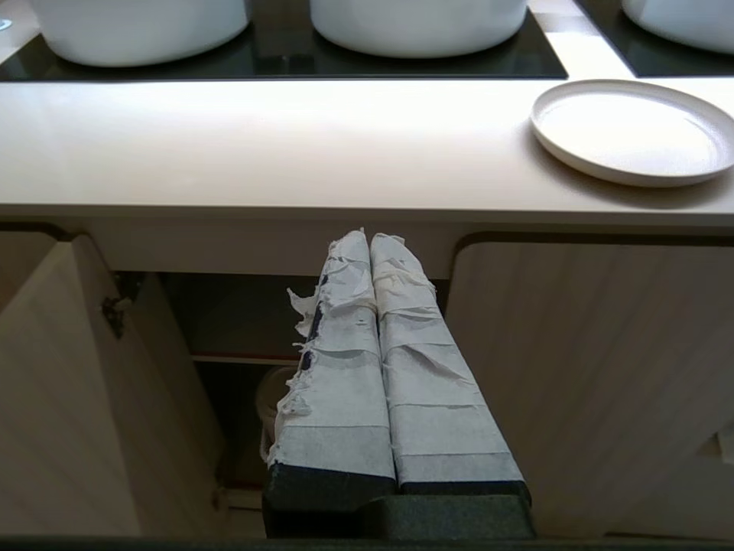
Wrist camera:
Q: What's the camera depth reading for pixel (90, 475)?
A: 54 cm
Q: Work out how far pixel (132, 145) is from pixel (159, 79).
A: 17 cm
Q: Please report the distance between the lens and pixel (132, 145).
A: 54 cm
Q: How far into the scene is pixel (678, 313), counting from the camera?
A: 56 cm
Q: How much is the distance from pixel (344, 44) to pixel (90, 475)?
A: 65 cm
